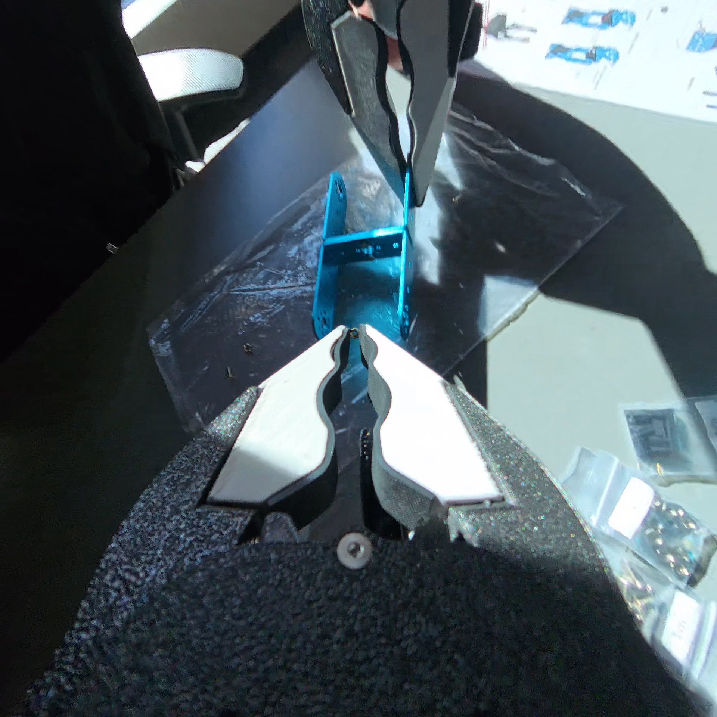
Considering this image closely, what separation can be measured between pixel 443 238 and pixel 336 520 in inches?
7.80

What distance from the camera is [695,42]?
0.228 metres

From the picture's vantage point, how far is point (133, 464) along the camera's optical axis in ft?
0.648

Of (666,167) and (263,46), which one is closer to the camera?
(666,167)

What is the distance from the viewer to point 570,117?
22.8 centimetres

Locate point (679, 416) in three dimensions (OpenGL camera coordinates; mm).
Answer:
(178, -32, -167)

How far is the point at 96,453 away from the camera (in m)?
0.202

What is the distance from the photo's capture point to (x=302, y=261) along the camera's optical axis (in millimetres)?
224

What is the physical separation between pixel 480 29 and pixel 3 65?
285mm

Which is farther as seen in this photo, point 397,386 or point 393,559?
point 397,386

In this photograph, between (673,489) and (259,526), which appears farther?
(673,489)

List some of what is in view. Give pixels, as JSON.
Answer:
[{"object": "small screw", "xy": [353, 332]}]

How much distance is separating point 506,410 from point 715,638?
13.4 cm

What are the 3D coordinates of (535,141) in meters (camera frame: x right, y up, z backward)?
(0.133, 0.163, -0.227)

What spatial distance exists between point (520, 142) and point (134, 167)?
0.333 m

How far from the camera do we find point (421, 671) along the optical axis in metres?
0.039

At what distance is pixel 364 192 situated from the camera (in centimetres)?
23.4

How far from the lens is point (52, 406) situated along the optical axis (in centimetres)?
21.6
